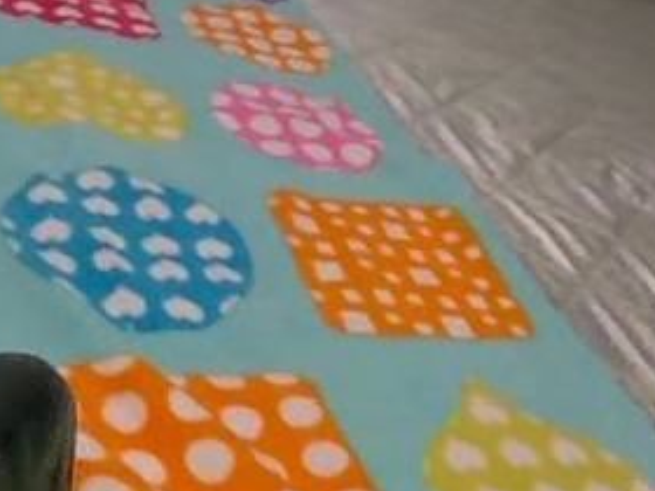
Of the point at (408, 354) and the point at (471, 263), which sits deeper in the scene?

Given the point at (408, 354) and the point at (471, 263), the farther one from the lens is the point at (471, 263).

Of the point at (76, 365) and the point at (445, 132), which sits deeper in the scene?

Given the point at (76, 365) and the point at (445, 132), the farther one from the lens is the point at (445, 132).

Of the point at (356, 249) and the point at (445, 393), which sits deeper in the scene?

Given the point at (356, 249) and the point at (445, 393), the farther one from the lens is the point at (356, 249).

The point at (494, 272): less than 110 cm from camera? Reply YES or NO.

YES

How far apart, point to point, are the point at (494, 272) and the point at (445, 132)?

Measured point to point, the point at (494, 272) and the point at (445, 132) are 22.8 cm apart.

